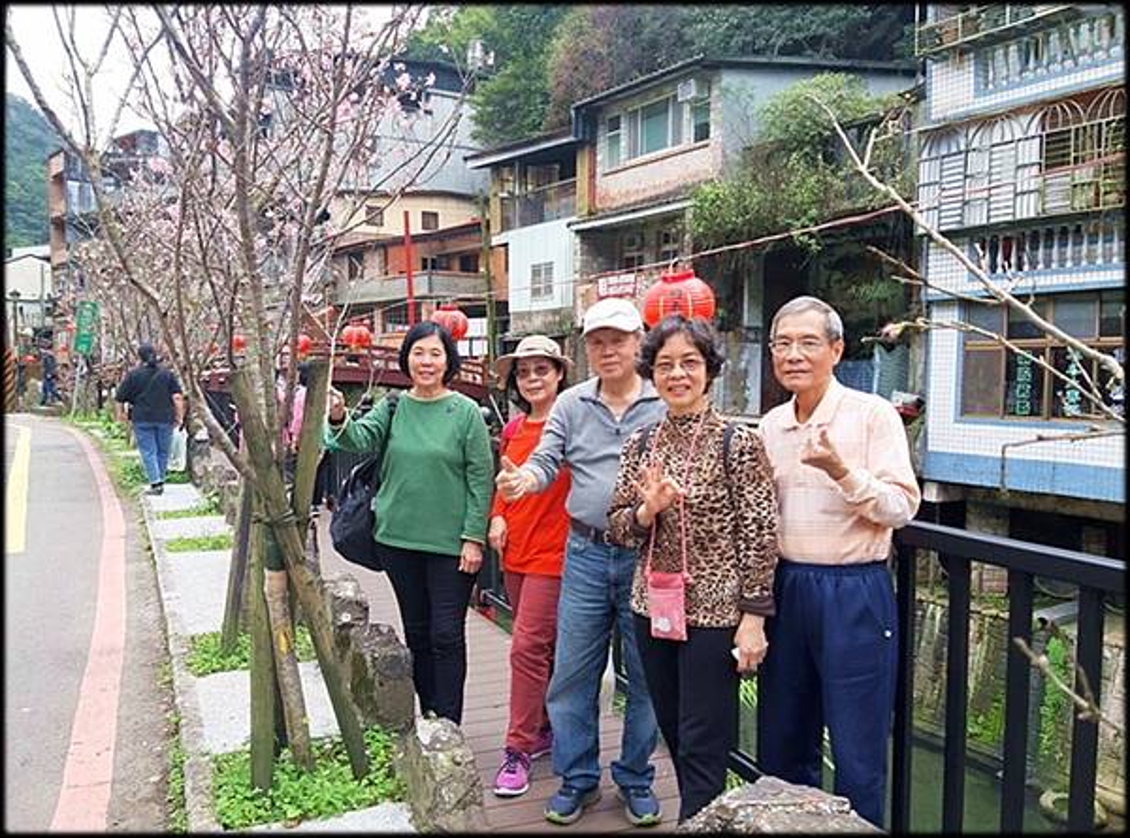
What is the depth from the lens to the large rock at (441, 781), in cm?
268.2
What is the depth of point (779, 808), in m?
1.60
